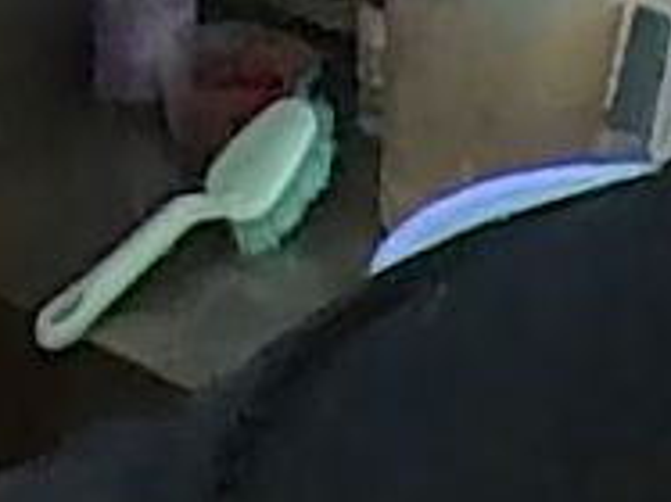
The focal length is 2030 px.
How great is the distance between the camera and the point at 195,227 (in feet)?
4.125

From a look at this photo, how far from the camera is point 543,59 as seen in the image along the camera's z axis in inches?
50.67

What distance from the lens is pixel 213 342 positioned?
1.254 m

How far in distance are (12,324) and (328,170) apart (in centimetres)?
23.3

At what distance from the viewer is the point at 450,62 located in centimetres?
123.3

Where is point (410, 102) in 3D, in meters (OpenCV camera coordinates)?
(0.046, -0.091, 1.243)

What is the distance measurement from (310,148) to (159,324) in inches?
6.04

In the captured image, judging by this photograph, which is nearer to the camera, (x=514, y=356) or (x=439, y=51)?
(x=514, y=356)

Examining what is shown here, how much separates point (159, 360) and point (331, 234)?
14.8cm

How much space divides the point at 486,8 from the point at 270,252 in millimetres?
205

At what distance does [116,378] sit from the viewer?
1.229 meters

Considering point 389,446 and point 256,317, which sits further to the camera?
point 256,317

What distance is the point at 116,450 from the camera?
1.090 ft

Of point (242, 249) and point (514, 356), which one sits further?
point (242, 249)

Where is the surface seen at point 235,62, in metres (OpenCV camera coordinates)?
(-0.068, -0.127, 1.370)

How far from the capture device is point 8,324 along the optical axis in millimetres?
1197

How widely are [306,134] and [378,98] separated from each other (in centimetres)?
6.5

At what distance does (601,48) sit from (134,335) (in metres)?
0.360

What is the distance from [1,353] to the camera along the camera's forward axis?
1192 mm

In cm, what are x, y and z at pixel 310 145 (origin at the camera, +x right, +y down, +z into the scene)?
(-1.6, -6.7, 129.4)

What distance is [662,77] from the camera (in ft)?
4.231
